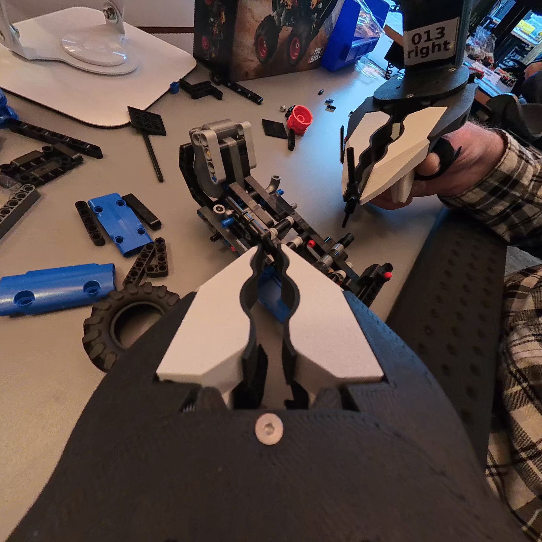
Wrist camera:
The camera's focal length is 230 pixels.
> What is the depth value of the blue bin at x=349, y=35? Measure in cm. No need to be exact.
The blue bin at x=349, y=35 appears at a camera distance of 43 cm.
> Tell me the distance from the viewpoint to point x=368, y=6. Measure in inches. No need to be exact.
From the viewpoint of this photo, point x=368, y=6 is 21 in away.
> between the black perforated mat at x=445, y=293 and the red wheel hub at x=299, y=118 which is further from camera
In terms of distance to the camera, between the black perforated mat at x=445, y=293 and the red wheel hub at x=299, y=118 the larger belongs to the red wheel hub.
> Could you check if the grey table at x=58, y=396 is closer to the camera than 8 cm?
No.
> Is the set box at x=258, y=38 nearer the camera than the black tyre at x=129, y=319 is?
No.
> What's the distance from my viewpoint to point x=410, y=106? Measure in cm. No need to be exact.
The depth of point x=410, y=106 is 20 cm.
